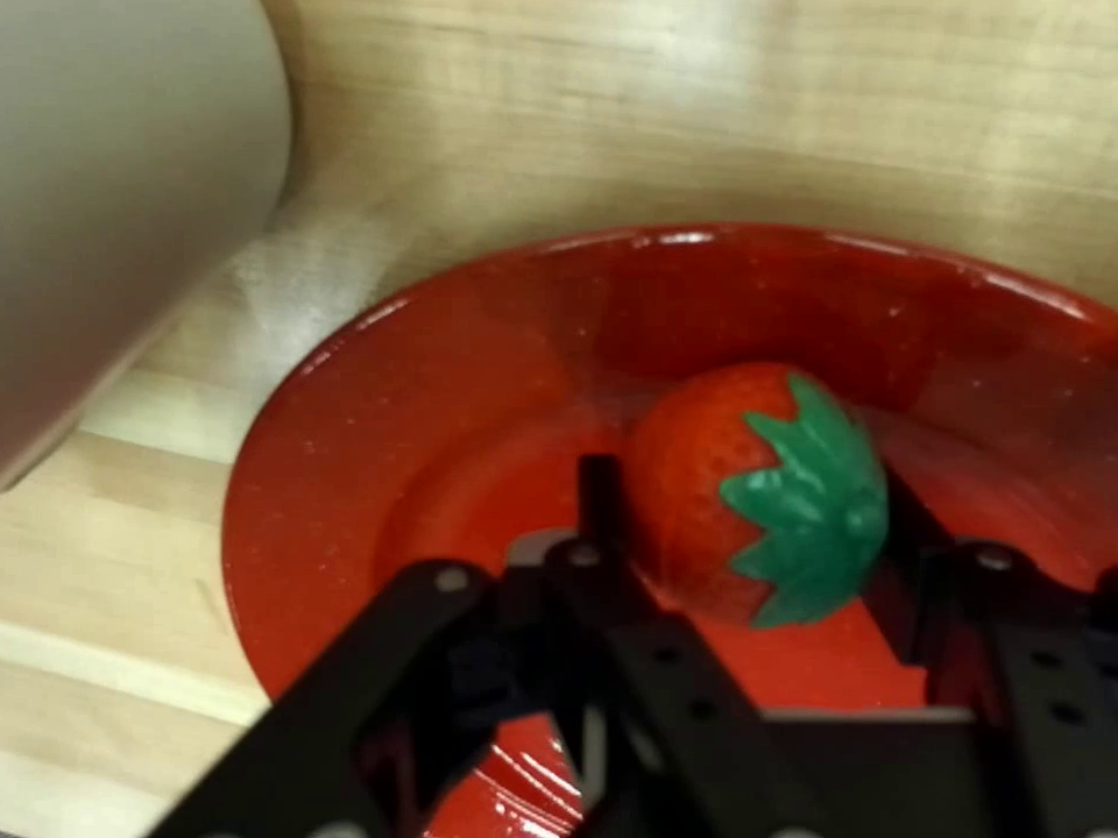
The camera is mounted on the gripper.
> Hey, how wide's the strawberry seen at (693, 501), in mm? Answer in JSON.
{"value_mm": 41}
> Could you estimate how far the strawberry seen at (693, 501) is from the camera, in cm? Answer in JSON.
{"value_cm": 13.1}
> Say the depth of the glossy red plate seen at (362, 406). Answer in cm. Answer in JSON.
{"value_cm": 16.8}
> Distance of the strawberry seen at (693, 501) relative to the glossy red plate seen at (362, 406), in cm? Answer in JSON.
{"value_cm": 7.3}
